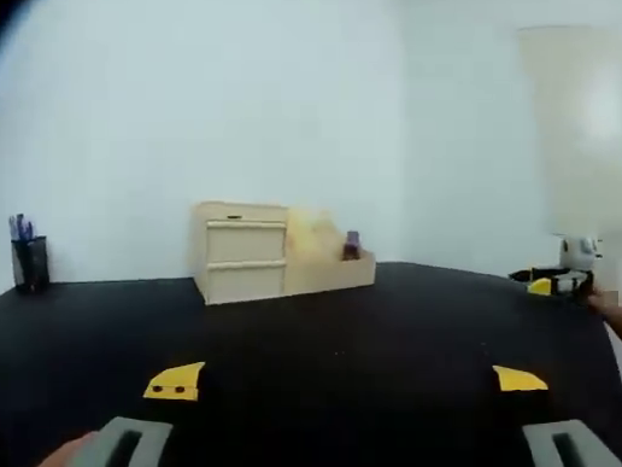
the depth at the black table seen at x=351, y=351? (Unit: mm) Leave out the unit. 226
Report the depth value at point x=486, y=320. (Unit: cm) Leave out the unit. 28.4
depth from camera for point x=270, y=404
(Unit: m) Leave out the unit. 0.141
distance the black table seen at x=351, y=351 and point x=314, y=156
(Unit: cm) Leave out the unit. 55.6
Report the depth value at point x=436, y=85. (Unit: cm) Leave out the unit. 75.2
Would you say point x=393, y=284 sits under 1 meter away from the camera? yes
